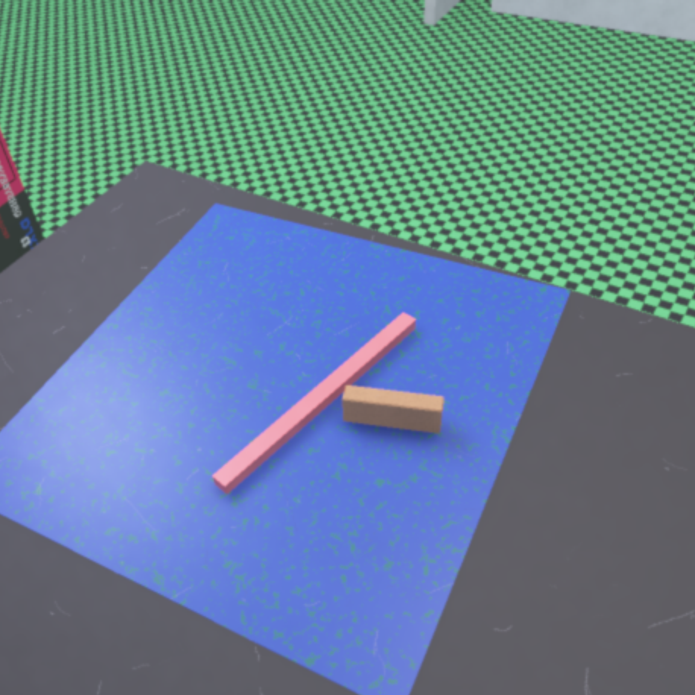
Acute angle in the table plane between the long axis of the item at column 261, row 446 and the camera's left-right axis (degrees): 49
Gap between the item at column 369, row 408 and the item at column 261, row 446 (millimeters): 10
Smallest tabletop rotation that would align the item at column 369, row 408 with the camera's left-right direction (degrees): 10
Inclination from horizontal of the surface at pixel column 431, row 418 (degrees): 89
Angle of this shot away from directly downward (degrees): 44
